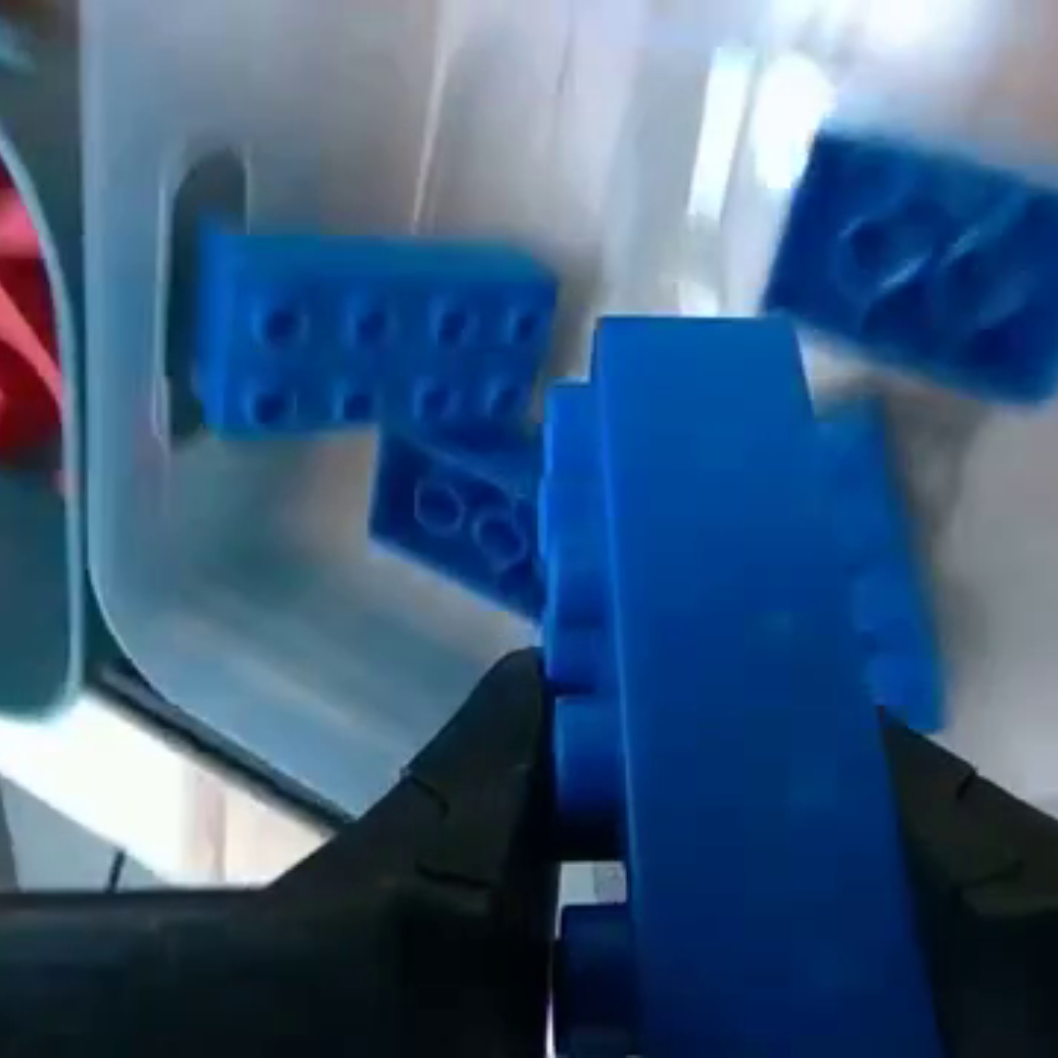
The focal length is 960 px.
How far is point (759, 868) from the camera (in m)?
0.064
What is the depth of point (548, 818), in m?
0.077
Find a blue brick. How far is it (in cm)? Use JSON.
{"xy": [768, 953], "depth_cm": 6.1}
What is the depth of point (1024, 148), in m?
0.163
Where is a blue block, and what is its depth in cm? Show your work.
Location: (950, 263)
Endpoints: (916, 373), (981, 165)
Apparent size = √((981 − 916)² + (373 − 165)²) = 218 px
Physical size ≈ 3.4 cm
Distance = focal length × physical size ÷ apparent size = 960 × 3.4 ÷ 218 = 15.0 cm
